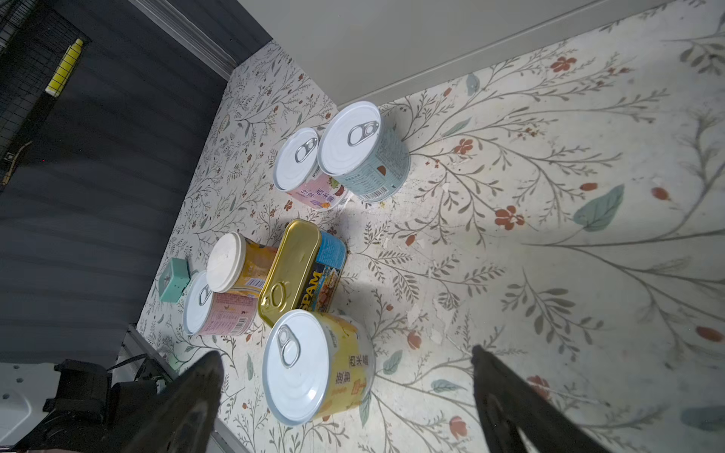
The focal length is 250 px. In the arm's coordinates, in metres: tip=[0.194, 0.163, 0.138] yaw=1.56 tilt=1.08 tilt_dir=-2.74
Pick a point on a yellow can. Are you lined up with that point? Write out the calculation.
Yellow can: pixel (313, 364)
Going straight down, the gripper lands at: (451, 361)
Gap right in the picture ≈ -0.082 m
Gap up in the picture ≈ -0.002 m
Picture right, in the arm's axes = (cos(yaw), sin(yaw)) = (cos(1.56), sin(1.56)) = (0.011, 1.000)
Picture up, in the arm's axes = (-sin(yaw), cos(yaw)) = (-1.000, 0.011)
Move = gap right × picture right + gap up × picture up = -0.082 × (0.011, 1.000) + (-0.002) × (-1.000, 0.011) = (0.001, -0.082) m
Goal = tip + move = (0.194, 0.163) + (0.001, -0.082) = (0.195, 0.081) m
Length of the move = √(0.001² + (-0.082)²) = 0.082 m
Lined up (within 0.02 m)? 0.082 ≥ 0.02, so no
